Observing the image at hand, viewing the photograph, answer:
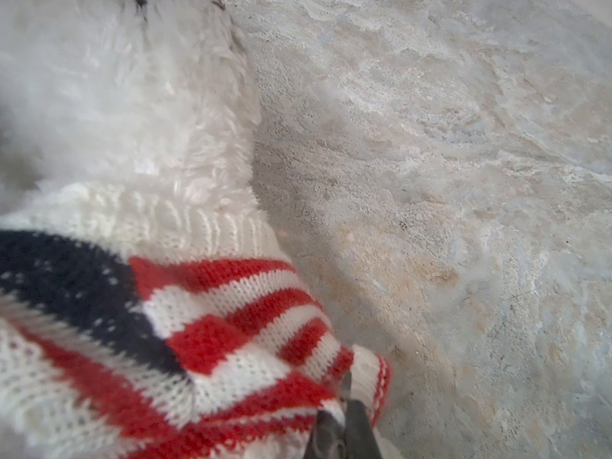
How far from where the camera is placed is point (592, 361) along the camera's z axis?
0.700ft

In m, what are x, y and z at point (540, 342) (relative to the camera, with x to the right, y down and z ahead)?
(0.154, 0.070, 0.217)

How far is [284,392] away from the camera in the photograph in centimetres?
9.8

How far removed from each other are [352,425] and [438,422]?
0.467ft

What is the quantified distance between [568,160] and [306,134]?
0.230m

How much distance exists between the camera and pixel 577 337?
0.219 m

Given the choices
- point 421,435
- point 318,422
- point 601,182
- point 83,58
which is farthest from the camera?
point 601,182

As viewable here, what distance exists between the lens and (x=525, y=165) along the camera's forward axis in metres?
0.279

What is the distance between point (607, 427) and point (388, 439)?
0.452ft

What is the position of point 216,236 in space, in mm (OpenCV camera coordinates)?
(-31, 2, 124)

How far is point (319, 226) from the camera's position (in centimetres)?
24.1

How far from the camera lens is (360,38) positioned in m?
0.331

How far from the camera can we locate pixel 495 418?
0.644 ft

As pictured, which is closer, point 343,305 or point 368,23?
point 343,305

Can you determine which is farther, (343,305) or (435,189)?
(435,189)

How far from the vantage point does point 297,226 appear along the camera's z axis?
0.240 metres

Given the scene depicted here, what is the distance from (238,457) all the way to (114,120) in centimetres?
11.5

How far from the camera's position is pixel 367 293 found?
8.80 inches

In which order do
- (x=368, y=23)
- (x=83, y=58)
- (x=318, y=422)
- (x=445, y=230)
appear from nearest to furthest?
(x=318, y=422), (x=83, y=58), (x=445, y=230), (x=368, y=23)

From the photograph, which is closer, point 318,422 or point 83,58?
point 318,422

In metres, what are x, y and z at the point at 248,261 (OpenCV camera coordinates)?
(-0.020, 0.011, 0.127)

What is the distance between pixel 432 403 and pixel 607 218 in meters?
0.209

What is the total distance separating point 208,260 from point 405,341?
0.143 m
